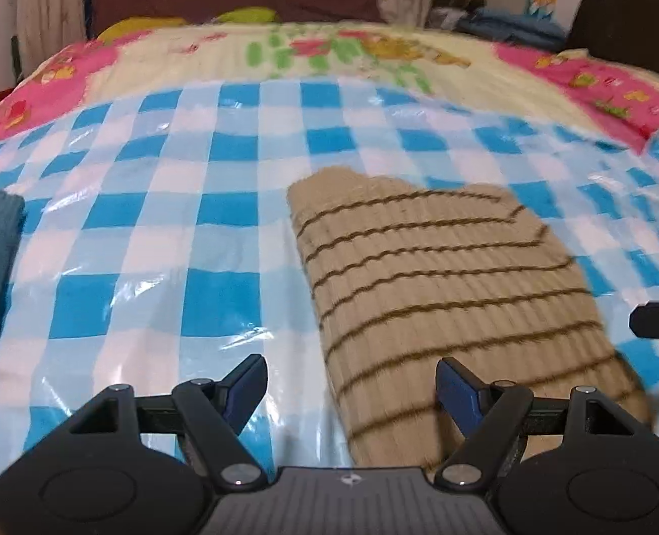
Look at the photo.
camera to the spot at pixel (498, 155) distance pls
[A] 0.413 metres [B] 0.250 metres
A
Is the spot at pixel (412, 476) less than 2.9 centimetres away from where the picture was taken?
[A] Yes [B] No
B
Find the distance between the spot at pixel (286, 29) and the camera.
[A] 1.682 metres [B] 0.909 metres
B
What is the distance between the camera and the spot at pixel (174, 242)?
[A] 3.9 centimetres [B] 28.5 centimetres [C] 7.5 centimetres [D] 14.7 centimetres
B
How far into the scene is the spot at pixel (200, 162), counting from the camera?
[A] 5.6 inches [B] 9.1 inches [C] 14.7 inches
C
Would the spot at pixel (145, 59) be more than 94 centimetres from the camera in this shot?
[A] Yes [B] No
B
